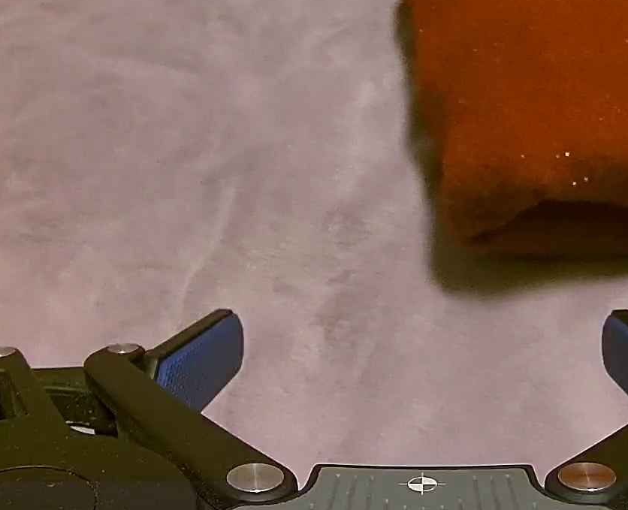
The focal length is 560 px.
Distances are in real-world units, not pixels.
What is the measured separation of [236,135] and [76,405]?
0.838 feet

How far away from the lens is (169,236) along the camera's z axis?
0.991 ft

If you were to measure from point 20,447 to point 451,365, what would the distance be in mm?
208

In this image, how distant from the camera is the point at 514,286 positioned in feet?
0.85

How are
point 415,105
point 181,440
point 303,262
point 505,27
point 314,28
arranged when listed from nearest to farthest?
point 181,440
point 505,27
point 303,262
point 415,105
point 314,28

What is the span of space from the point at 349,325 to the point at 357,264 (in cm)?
3.3

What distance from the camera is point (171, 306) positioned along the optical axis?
28.2cm

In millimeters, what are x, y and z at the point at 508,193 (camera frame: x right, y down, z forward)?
(80, -25, 220)

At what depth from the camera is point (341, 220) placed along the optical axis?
29.3cm

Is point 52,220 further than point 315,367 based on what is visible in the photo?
Yes

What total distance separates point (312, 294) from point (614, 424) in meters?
0.16

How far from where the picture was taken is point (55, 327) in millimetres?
281

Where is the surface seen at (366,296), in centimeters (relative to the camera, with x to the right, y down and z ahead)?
(2.5, 2.0, 27.1)

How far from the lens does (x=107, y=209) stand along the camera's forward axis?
12.41 inches

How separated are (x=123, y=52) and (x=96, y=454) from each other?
375mm

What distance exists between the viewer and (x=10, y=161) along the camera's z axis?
34.2 cm

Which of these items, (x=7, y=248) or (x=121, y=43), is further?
(x=121, y=43)

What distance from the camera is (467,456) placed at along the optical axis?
8.95 inches

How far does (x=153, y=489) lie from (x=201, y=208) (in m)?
0.25

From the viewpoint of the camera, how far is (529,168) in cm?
21.3

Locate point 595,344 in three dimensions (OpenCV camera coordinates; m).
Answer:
(0.130, 0.046, 0.240)

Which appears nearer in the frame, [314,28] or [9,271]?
[9,271]

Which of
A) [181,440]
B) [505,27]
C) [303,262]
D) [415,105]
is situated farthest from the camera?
[415,105]
